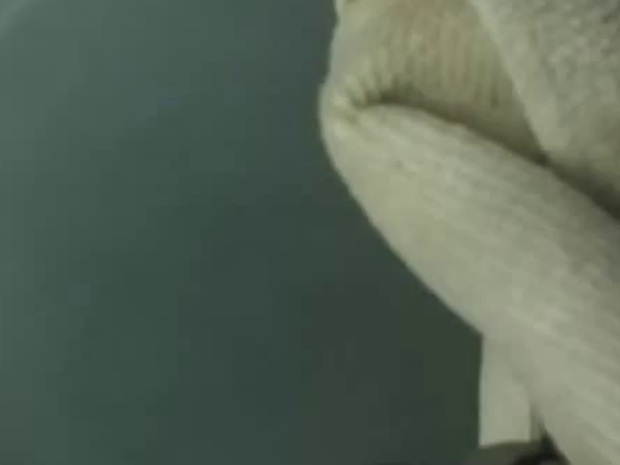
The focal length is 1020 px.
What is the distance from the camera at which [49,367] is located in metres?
0.240

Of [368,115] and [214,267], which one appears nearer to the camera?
[368,115]

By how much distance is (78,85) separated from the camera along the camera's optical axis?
221mm

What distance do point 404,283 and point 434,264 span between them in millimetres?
85

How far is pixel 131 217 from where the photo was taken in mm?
227

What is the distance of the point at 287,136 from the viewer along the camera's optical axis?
0.708 feet

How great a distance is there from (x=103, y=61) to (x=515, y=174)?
0.115m

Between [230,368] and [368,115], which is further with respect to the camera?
[230,368]

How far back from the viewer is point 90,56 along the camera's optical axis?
218 millimetres

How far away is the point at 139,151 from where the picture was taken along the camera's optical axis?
22.2 centimetres

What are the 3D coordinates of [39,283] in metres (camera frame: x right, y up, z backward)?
(-0.060, -0.012, -0.235)

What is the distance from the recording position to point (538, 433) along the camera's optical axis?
5.52 inches

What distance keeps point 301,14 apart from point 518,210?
0.094m

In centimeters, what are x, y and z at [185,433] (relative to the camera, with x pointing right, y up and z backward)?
(-2.9, -4.7, -23.9)

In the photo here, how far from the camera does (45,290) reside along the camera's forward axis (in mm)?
235

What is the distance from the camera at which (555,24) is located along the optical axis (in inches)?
5.21

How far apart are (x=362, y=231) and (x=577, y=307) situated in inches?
3.83

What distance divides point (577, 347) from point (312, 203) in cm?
10.3

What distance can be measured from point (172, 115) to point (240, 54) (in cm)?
2.0

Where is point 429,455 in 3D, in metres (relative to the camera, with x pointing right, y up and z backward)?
(0.027, -0.051, -0.229)
